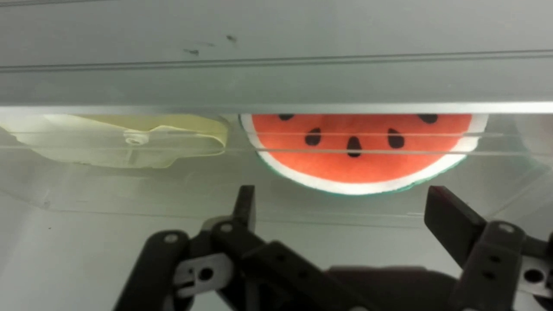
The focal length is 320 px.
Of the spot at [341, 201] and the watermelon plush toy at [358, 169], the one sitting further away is the spot at [341, 201].
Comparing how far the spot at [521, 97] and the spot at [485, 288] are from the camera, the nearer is the spot at [485, 288].
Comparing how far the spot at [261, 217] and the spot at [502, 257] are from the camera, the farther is the spot at [261, 217].
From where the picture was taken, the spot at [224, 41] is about 0.129 m away.
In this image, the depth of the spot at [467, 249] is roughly 0.127 m.
